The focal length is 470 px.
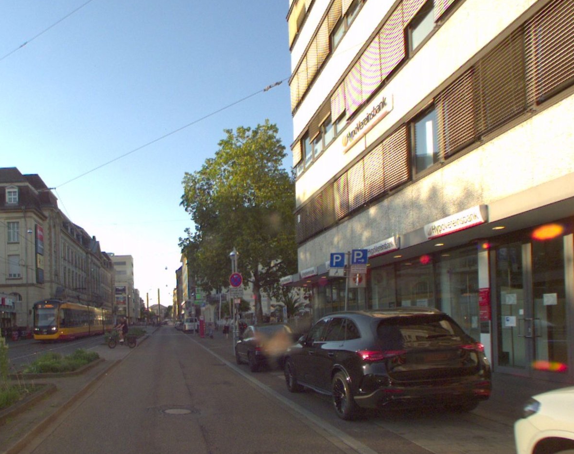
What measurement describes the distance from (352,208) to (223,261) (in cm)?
2013

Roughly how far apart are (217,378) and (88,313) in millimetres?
37792

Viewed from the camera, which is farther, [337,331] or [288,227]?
[288,227]

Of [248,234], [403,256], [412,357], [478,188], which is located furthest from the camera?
[248,234]

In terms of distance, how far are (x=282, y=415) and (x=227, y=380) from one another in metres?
4.89

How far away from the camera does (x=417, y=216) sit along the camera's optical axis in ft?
46.6

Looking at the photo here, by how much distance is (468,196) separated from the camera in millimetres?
12176

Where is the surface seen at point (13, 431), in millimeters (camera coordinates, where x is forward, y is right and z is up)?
(5142, -3504, -2564)

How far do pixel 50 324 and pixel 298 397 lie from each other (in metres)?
29.8

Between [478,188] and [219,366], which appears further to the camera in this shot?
[219,366]

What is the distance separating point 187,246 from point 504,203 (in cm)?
3533

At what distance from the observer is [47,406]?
685 cm

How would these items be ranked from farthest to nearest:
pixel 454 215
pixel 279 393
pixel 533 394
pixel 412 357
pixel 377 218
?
pixel 377 218 > pixel 454 215 > pixel 279 393 > pixel 412 357 > pixel 533 394

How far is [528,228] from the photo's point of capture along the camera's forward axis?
36.6 feet

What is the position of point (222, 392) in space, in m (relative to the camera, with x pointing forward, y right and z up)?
(9.58, -1.33, -3.44)

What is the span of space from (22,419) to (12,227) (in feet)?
201

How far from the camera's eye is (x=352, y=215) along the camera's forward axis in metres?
18.5

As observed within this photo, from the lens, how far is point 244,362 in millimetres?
16537

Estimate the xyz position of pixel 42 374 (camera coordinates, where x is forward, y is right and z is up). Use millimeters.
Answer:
(10588, -6216, -3624)

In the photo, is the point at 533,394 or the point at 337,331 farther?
the point at 337,331

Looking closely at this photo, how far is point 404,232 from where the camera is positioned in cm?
1487

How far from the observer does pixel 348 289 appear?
792 inches

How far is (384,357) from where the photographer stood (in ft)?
21.8
